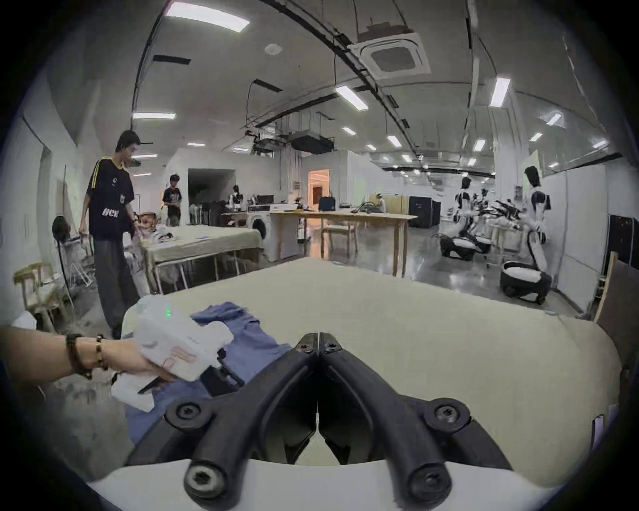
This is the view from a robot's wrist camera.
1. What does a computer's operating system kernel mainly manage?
Hardware resources and running processes
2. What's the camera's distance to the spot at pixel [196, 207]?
5.62 m
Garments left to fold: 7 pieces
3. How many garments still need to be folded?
There are 7 pieces left to fold.
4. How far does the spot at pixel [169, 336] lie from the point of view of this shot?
0.18 m
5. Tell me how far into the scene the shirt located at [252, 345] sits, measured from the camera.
0.45 m
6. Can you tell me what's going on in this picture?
A black gripper points over a pale covered table where a hand holds a white device above a crumpled blue cloth, with people, tables and black-and-white robots in the large room behind.
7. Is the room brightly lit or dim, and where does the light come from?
Brightly lit, by ceiling lights
